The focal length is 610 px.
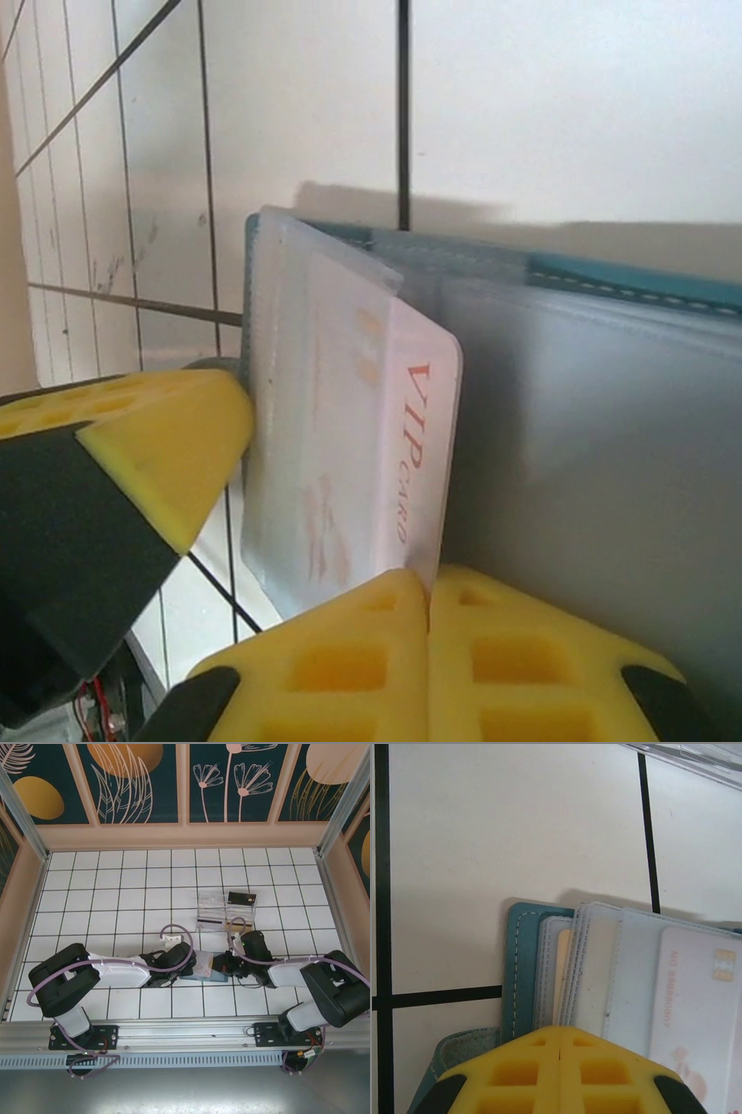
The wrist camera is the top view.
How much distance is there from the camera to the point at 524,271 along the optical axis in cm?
8.7

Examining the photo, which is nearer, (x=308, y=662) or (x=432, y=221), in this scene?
(x=308, y=662)

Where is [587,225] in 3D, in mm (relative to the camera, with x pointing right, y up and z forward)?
(29, 19, 79)

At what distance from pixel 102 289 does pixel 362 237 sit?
0.843 ft

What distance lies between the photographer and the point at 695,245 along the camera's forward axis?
0.222 feet

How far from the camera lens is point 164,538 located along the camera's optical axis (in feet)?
0.45

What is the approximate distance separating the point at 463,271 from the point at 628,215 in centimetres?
2.6

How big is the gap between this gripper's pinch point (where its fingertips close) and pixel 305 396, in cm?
4.8

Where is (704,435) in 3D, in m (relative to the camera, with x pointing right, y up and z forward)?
(0.038, -0.007, 0.066)

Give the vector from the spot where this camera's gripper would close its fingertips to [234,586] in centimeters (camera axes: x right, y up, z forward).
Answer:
(-5.6, -3.9, 12.0)

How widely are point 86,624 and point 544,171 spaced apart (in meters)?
0.13

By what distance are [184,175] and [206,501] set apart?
0.390ft

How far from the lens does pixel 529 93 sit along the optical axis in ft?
0.28

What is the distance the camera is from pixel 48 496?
0.409 feet

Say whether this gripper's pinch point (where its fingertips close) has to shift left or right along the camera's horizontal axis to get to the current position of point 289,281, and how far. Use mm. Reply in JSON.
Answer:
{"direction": "left", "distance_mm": 25}

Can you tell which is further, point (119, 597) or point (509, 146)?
point (119, 597)

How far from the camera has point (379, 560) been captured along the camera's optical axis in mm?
98

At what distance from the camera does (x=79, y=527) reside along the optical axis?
12.8cm

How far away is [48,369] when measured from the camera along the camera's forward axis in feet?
1.85

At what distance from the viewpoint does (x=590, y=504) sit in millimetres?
79

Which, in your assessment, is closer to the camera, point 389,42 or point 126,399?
point 389,42

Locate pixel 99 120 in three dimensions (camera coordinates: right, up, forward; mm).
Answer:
(-129, 119, 301)

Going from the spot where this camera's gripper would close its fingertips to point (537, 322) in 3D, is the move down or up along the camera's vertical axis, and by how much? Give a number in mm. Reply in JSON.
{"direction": "up", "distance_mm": 42}

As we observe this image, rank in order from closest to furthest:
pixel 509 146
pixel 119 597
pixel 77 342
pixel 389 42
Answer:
pixel 509 146, pixel 389 42, pixel 119 597, pixel 77 342

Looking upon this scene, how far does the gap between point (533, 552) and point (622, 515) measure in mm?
15

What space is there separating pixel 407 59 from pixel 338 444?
0.07 m

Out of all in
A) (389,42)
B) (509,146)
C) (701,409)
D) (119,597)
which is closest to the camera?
(701,409)
